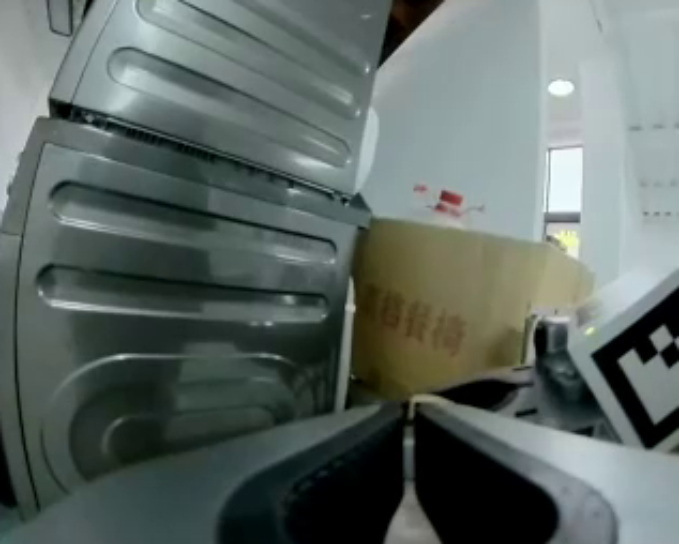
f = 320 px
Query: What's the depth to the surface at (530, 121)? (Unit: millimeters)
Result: 1037
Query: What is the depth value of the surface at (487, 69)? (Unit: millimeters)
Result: 1188
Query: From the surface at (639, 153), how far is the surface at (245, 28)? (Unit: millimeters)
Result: 4252
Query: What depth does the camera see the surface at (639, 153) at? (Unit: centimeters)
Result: 254.6
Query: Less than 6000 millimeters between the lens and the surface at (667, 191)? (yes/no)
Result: yes
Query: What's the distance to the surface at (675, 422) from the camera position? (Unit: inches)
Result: 3.1
